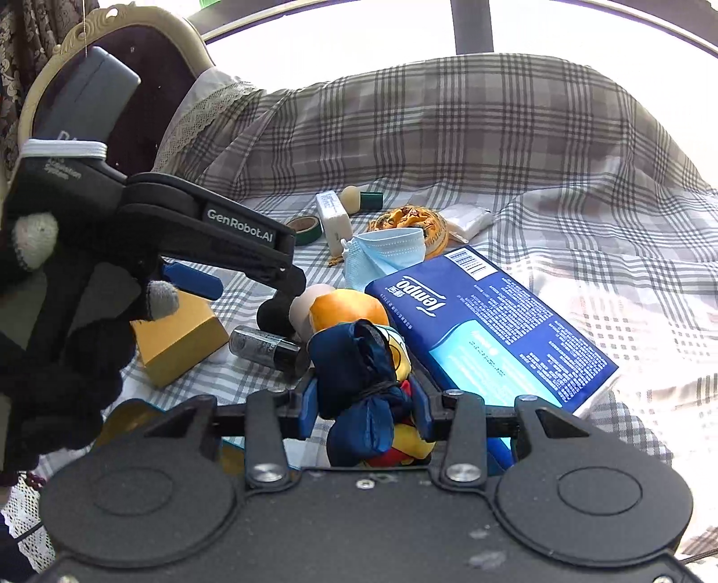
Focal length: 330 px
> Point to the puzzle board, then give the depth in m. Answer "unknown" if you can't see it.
unknown
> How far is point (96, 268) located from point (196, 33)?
Somewhere around 0.664 m.
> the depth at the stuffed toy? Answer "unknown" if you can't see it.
Roughly 0.126 m.
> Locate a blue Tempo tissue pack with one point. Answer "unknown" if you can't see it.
(489, 328)
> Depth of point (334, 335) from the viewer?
That's 0.132 m.
